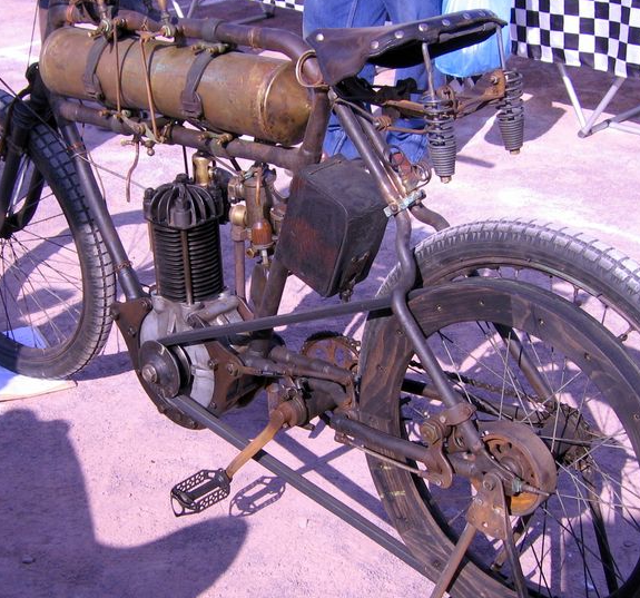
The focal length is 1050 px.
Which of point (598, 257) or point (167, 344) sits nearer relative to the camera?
point (598, 257)

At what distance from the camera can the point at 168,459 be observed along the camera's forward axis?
10.3ft

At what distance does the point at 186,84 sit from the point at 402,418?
3.19 ft

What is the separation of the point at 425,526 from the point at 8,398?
1.54 metres

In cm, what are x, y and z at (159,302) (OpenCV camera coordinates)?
(-44, 1, 289)

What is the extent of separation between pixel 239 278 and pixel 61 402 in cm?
91

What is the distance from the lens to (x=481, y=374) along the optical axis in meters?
3.44

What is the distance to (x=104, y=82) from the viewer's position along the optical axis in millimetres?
2770

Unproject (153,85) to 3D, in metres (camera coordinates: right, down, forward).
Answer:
(-0.43, -0.55, 2.67)

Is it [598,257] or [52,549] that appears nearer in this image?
[598,257]

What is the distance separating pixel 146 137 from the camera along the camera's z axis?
2.79 metres

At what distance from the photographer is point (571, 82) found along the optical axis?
537 cm

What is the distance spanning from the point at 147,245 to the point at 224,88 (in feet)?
6.19

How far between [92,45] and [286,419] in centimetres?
112

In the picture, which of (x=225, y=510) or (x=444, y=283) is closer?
(x=444, y=283)

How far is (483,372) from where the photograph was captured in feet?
11.3

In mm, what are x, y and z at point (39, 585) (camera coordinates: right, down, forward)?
(-708, 722, 2689)

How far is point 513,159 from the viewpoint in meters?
5.03

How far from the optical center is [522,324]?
2.15 m

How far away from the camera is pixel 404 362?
2375 mm

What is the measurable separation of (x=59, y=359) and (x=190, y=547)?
33.9 inches
